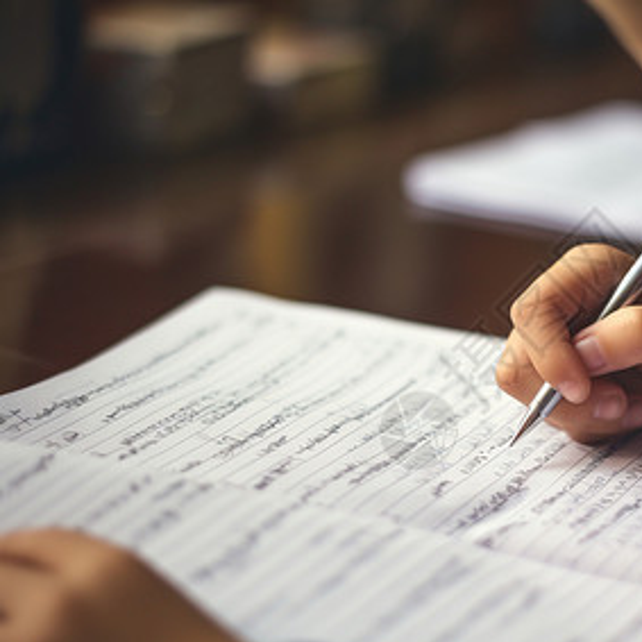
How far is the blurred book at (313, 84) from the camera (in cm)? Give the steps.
Endpoints: (247, 75), (379, 75)
True size ≈ 7.3 cm
Apparent size = 379 - 247 = 132 px
Focal length ≈ 2260 px
Distance = focal length * true size / apparent size = 2260 * 7.3 / 132 = 125.0 cm
